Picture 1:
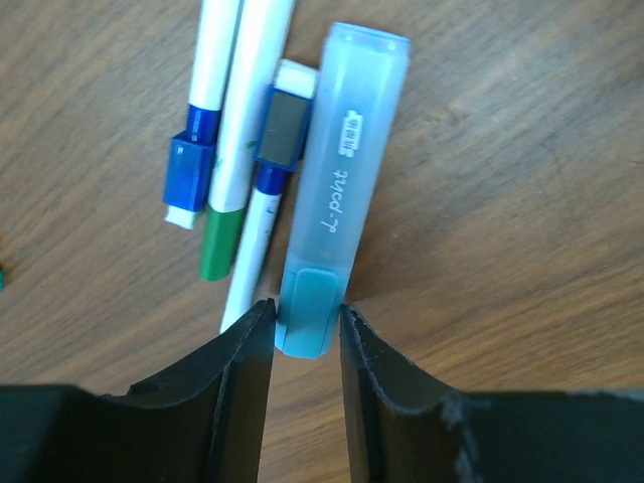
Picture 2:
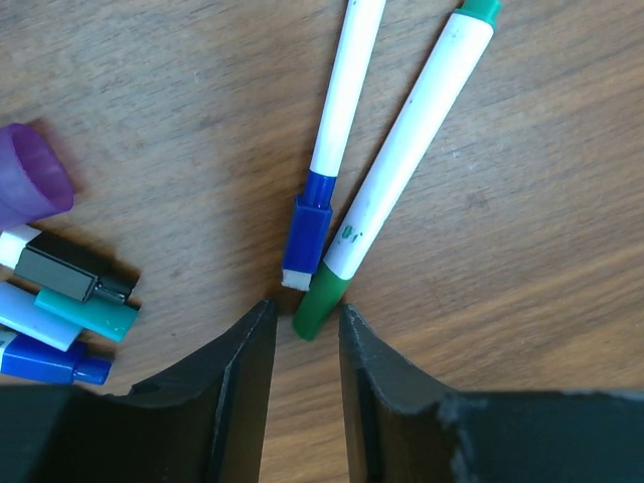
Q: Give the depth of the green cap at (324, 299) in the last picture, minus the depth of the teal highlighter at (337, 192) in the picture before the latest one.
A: 22 mm
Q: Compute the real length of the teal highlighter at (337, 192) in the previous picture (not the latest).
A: around 111 mm
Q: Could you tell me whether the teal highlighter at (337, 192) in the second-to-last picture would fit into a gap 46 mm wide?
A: yes
